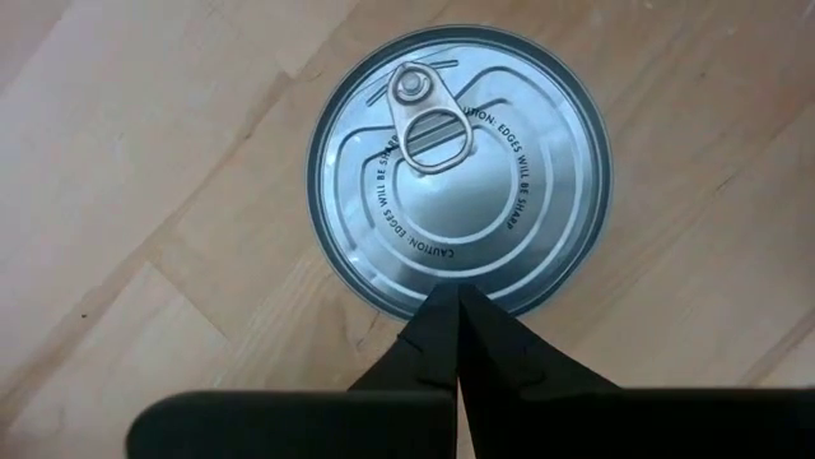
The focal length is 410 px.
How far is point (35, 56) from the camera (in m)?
0.166
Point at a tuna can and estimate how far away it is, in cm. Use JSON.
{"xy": [460, 179], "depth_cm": 12.1}
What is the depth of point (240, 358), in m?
0.157
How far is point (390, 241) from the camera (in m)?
0.124
